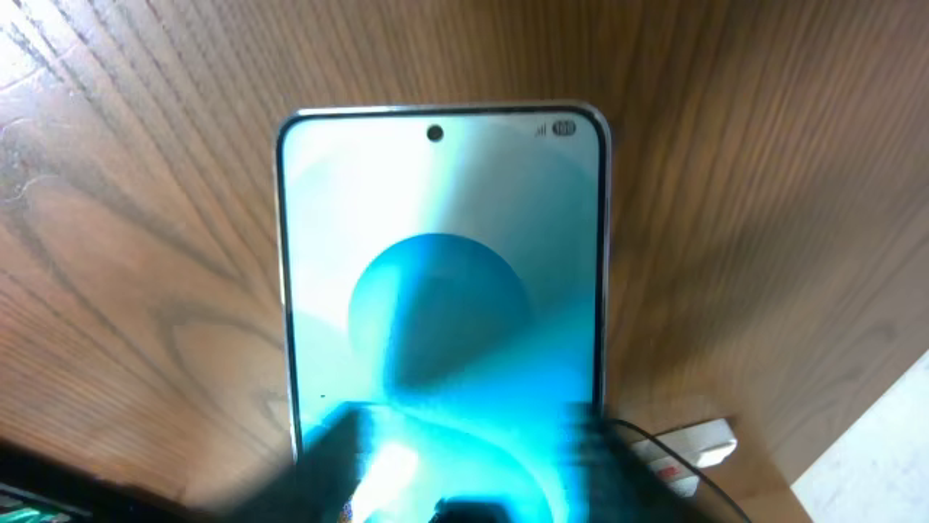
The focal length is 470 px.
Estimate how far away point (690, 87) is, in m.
0.201
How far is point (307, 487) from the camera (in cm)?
7.6
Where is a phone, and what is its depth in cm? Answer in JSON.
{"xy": [443, 201], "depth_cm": 9.7}
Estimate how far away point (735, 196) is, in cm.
25.6
